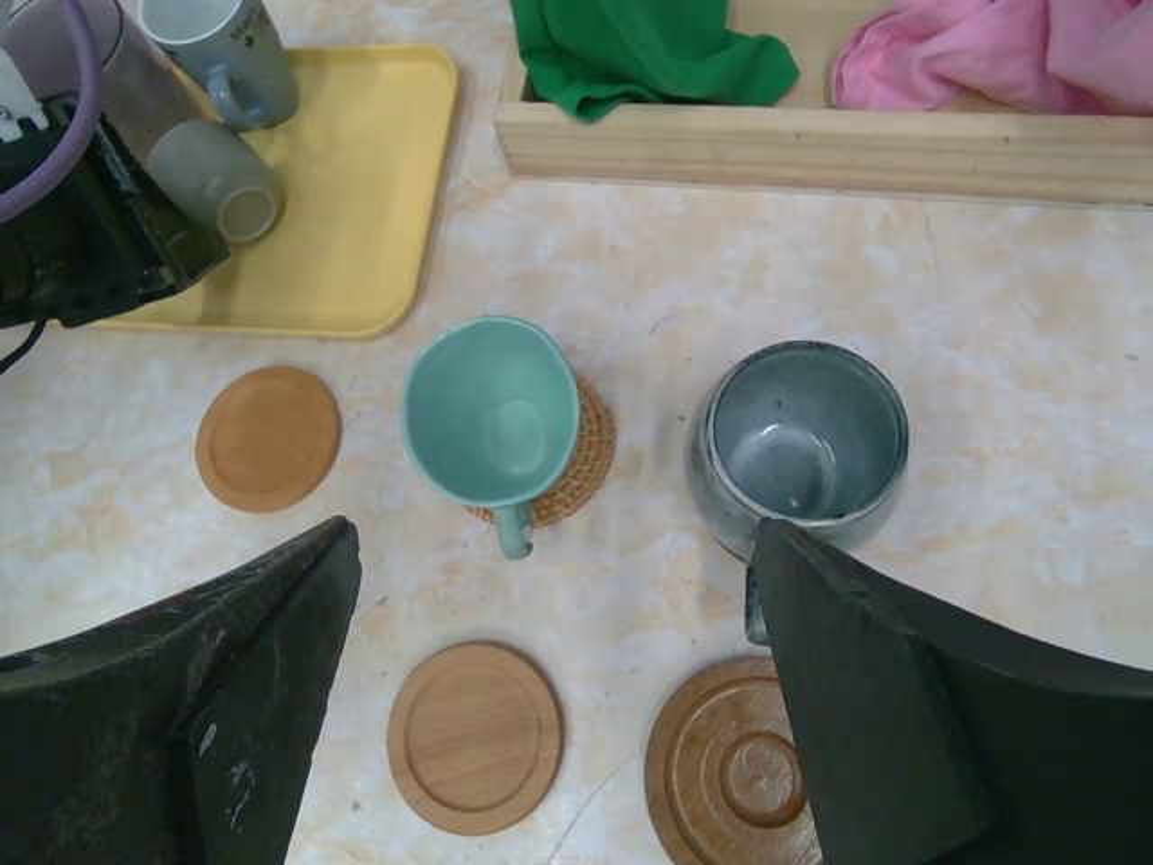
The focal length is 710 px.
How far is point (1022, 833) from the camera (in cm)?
6.6
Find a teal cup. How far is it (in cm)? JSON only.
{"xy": [490, 391], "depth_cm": 38.3}
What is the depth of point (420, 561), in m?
0.386
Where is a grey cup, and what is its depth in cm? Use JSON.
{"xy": [222, 40], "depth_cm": 41.2}
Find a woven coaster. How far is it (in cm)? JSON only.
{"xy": [582, 478], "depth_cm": 38.1}
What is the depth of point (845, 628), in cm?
10.4
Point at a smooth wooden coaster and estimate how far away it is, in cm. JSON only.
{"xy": [474, 721], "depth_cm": 35.1}
